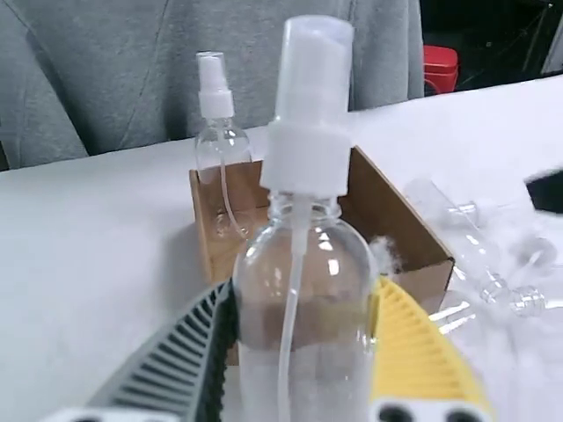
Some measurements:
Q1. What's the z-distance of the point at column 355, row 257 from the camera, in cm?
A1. 11.0 cm

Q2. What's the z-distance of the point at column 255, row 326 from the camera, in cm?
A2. 11.2 cm

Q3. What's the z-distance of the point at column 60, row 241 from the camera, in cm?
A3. 38.4 cm

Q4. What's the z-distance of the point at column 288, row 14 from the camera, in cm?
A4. 47.2 cm

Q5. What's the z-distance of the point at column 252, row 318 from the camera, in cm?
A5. 11.2 cm

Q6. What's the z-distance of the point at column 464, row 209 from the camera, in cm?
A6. 38.9 cm

